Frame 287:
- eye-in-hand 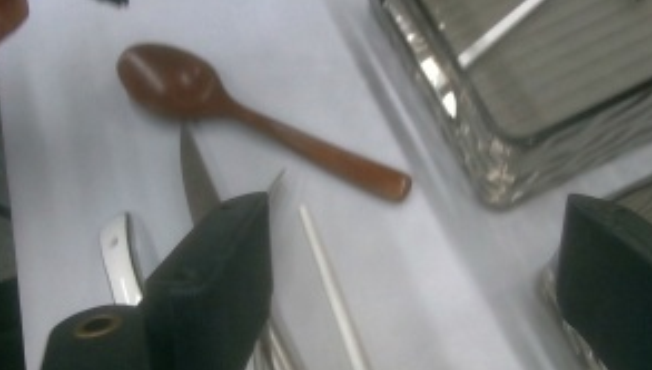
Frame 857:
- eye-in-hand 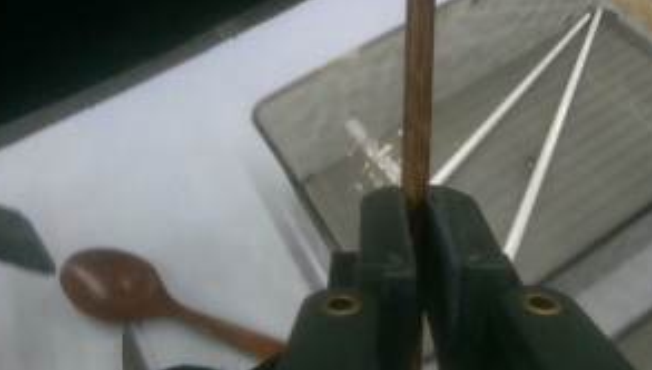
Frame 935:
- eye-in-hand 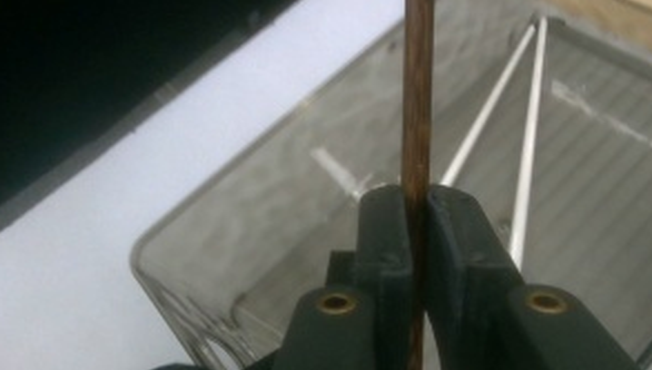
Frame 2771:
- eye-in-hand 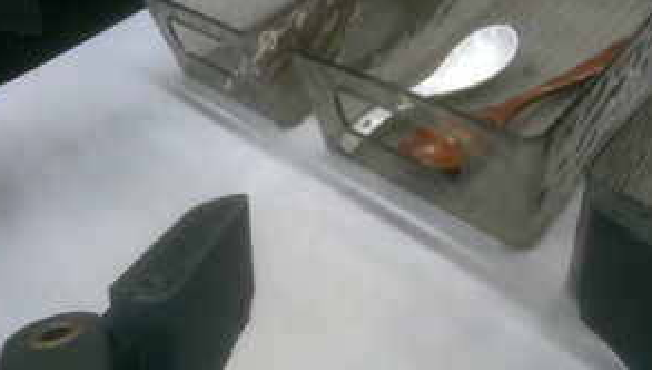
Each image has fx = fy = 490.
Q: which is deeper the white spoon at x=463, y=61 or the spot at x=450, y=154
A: Comparing the spot at x=450, y=154 and the white spoon at x=463, y=61, the more distant object is the white spoon at x=463, y=61.
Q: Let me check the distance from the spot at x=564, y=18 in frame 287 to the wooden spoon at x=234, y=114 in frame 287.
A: distance from the spot at x=564, y=18 in frame 287 to the wooden spoon at x=234, y=114 in frame 287 is roughly 18.5 cm
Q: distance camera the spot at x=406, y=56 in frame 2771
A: The depth of the spot at x=406, y=56 in frame 2771 is 34.4 cm.
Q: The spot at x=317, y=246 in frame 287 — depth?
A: The photo places the spot at x=317, y=246 in frame 287 at a depth of 23.7 cm.
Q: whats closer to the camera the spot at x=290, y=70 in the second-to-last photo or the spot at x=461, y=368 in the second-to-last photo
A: Comparing the spot at x=290, y=70 in the second-to-last photo and the spot at x=461, y=368 in the second-to-last photo, the smaller distance from the camera belongs to the spot at x=461, y=368 in the second-to-last photo.
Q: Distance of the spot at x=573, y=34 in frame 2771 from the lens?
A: The distance between the lens and the spot at x=573, y=34 in frame 2771 is 33.4 cm.
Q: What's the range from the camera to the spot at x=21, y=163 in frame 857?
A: The z-distance from the camera to the spot at x=21, y=163 in frame 857 is 38.1 cm.
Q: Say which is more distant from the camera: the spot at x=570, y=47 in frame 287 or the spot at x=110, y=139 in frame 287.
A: In terms of distance to the camera, between the spot at x=570, y=47 in frame 287 and the spot at x=110, y=139 in frame 287 the larger belongs to the spot at x=110, y=139 in frame 287.
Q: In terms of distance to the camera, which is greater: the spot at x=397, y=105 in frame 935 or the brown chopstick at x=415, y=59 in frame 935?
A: Comparing the spot at x=397, y=105 in frame 935 with the brown chopstick at x=415, y=59 in frame 935, the object at greater depth is the spot at x=397, y=105 in frame 935.
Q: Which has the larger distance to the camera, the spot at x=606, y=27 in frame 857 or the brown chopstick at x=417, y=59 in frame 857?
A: Of the spot at x=606, y=27 in frame 857 and the brown chopstick at x=417, y=59 in frame 857, the camera is farther from the spot at x=606, y=27 in frame 857.
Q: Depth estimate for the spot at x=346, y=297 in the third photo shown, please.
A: Along the camera's viewing axis, the spot at x=346, y=297 in the third photo shown is 7.0 cm out.
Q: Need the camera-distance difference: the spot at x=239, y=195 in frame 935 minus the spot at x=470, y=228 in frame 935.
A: Taking the spot at x=470, y=228 in frame 935 as the reference, the spot at x=239, y=195 in frame 935 is farther away by 13.1 cm.
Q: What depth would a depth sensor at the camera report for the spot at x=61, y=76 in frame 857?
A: The spot at x=61, y=76 in frame 857 appears at a camera distance of 122.8 cm.
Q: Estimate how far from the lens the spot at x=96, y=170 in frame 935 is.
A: In camera coordinates, the spot at x=96, y=170 in frame 935 has a depth of 33.8 cm.
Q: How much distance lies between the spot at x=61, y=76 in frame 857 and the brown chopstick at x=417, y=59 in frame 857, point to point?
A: The estimated distance from the brown chopstick at x=417, y=59 in frame 857 to the spot at x=61, y=76 in frame 857 is 132.5 cm.
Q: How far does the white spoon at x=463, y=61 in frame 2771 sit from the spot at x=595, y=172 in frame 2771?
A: The straight-line distance between the spot at x=595, y=172 in frame 2771 and the white spoon at x=463, y=61 in frame 2771 is 17.4 cm.
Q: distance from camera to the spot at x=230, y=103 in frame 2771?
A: The depth at the spot at x=230, y=103 in frame 2771 is 38.3 cm.
